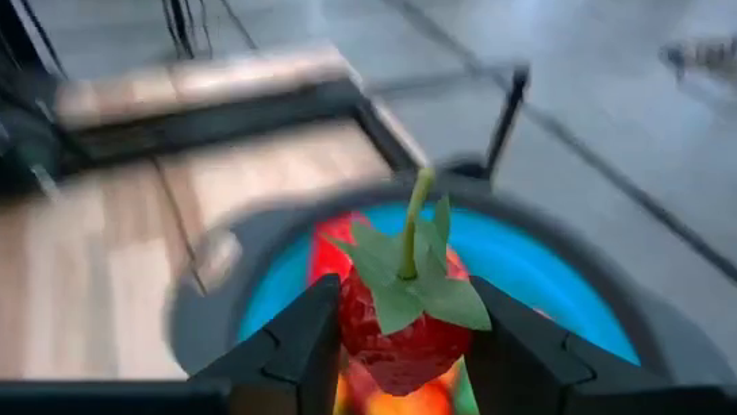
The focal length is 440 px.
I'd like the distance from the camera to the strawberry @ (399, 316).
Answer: Approx. 3.2 in.
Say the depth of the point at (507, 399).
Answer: Approx. 3.0 in.
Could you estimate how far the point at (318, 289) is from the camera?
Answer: Approx. 3.7 in.
